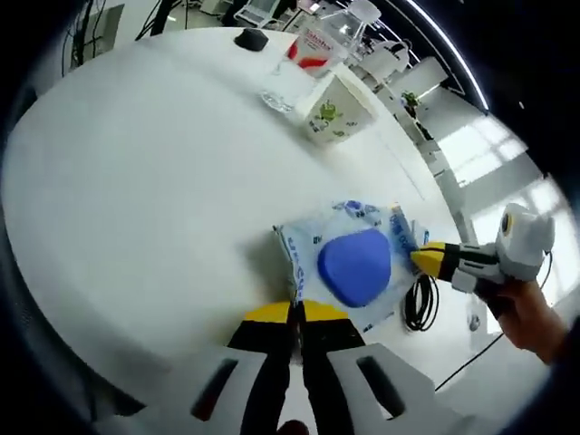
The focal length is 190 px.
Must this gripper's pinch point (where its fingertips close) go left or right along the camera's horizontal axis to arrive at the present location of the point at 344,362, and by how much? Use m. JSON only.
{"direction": "right", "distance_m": 0.020}

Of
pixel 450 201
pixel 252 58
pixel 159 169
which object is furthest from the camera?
pixel 450 201

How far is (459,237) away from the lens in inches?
43.47

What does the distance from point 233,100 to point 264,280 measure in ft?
0.606

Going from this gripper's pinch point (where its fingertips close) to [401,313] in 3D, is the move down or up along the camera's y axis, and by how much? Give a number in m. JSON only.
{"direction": "down", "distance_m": 0.087}

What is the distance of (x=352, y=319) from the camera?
0.146 meters

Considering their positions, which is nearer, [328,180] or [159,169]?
[159,169]

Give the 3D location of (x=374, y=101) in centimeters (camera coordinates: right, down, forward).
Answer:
(34.8, -50.9, 68.5)

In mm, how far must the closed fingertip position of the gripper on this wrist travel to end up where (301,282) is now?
10

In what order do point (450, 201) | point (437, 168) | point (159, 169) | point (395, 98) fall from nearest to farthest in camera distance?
1. point (159, 169)
2. point (450, 201)
3. point (395, 98)
4. point (437, 168)

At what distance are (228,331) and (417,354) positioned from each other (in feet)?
1.067

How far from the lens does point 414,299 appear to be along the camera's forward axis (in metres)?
0.234

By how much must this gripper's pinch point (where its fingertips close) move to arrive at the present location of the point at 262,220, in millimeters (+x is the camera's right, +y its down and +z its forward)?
(-23, -47, 22)

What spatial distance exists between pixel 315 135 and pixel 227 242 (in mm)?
163

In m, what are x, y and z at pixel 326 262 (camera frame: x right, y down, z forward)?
(0.026, 0.038, 0.155)

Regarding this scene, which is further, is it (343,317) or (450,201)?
(450,201)

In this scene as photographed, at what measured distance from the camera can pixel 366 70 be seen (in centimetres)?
190.9

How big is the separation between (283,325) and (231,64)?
305 mm

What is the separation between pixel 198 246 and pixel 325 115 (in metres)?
0.183

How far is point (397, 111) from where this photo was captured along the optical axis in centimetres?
259.0

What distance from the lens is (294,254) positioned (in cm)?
13.6

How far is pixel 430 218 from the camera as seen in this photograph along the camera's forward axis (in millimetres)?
501

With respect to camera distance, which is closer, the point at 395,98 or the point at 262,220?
the point at 262,220

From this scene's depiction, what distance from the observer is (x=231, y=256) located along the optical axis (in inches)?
4.79

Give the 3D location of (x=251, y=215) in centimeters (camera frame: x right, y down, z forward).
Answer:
(-3.3, -0.1, 14.2)

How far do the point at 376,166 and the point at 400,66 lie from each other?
2.642 m

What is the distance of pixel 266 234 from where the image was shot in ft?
0.474
